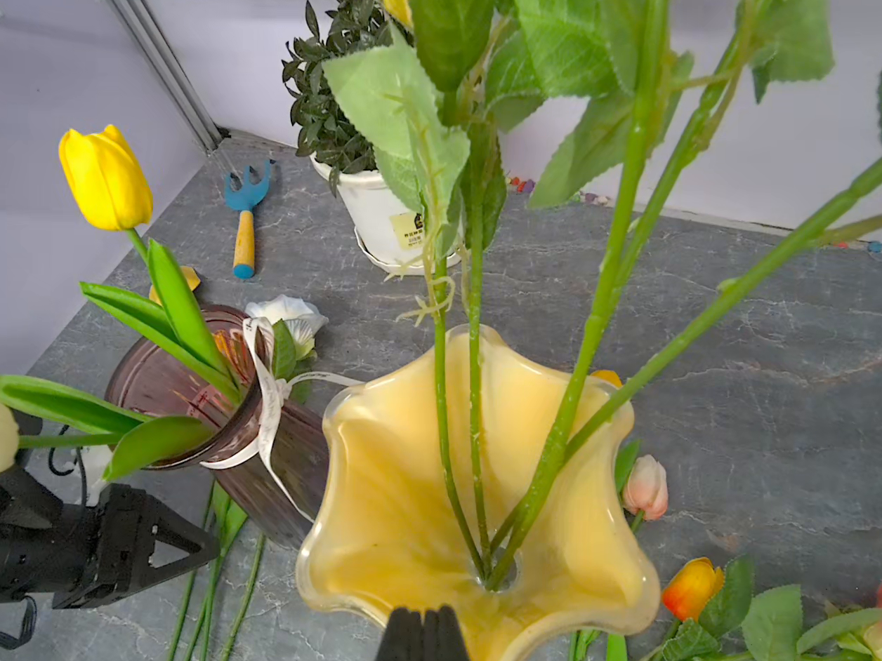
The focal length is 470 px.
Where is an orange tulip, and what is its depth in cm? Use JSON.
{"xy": [699, 579], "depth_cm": 32.5}
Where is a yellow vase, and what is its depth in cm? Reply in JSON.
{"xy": [385, 558], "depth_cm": 22.5}
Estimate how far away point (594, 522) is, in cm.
18.6
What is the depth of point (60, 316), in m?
0.68
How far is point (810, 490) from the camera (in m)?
0.37
